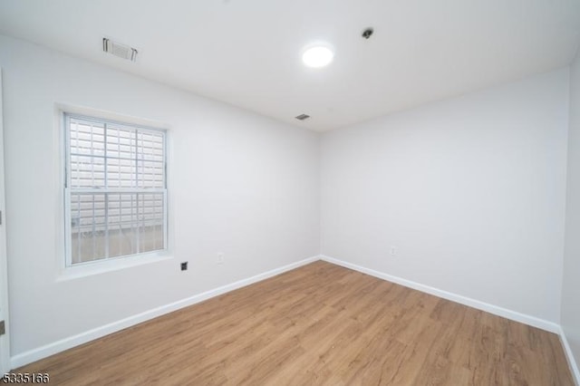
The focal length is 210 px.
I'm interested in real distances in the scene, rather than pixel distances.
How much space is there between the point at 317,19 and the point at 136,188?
2.33m

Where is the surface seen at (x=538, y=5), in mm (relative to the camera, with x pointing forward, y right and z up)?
(1350, 1575, 1185)

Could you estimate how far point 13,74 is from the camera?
1620 mm

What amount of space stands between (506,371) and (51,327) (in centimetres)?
362

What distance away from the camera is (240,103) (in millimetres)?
2840

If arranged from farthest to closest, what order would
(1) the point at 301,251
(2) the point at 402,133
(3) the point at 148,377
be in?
(1) the point at 301,251 → (2) the point at 402,133 → (3) the point at 148,377

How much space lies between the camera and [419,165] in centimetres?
291

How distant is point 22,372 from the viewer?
5.18 feet

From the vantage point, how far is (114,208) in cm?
220

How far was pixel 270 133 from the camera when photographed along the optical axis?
11.0 ft

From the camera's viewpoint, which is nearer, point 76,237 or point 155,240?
point 76,237

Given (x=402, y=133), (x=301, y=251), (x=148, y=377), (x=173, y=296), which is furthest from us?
(x=301, y=251)

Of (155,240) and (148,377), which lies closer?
(148,377)

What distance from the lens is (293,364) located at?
1667mm

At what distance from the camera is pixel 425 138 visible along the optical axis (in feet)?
9.37

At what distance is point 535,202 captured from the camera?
2.14 meters

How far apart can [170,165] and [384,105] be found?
2815mm

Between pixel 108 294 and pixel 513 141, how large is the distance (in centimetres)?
435

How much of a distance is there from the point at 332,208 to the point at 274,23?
304cm

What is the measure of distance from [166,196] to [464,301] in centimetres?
372

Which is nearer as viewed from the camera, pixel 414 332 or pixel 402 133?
pixel 414 332

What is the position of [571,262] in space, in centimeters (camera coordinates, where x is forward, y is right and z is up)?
(176, 233, -57)

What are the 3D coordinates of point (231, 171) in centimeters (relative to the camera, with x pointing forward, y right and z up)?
(290, -80, 29)
